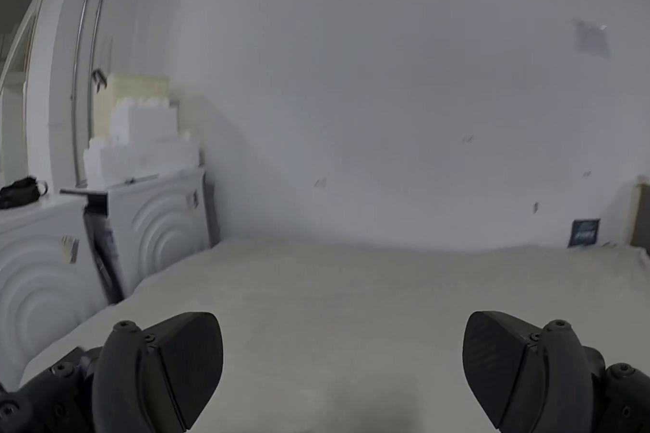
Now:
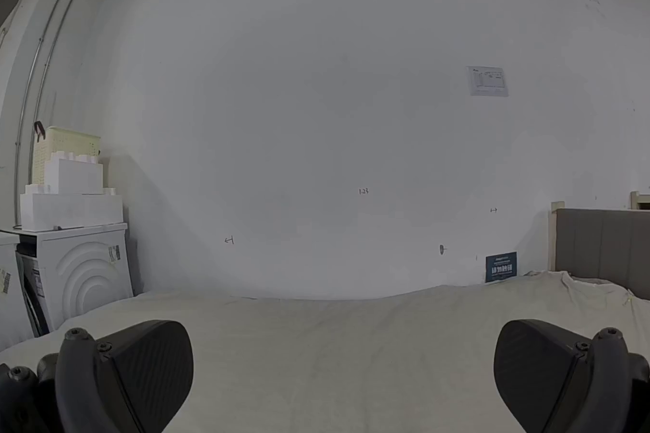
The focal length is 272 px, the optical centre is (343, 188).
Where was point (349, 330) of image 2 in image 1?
[455, 286]
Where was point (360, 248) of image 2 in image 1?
[458, 198]
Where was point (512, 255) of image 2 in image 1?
[596, 222]
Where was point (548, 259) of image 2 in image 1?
[626, 234]
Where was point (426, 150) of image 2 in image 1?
[531, 103]
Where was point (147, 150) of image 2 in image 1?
[223, 90]
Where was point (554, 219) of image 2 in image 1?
[638, 193]
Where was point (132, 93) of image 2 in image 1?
[200, 31]
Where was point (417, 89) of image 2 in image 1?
[524, 37]
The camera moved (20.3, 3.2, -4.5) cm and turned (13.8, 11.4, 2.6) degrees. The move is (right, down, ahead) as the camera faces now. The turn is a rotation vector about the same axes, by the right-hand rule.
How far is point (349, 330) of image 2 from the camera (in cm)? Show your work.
In image 1: (455, 286)
Lens distortion: too large to triangulate
Depth ≈ 78.7 cm
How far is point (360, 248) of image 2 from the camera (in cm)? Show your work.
In image 1: (458, 198)
Lens distortion: too large to triangulate
Depth ≈ 116.9 cm
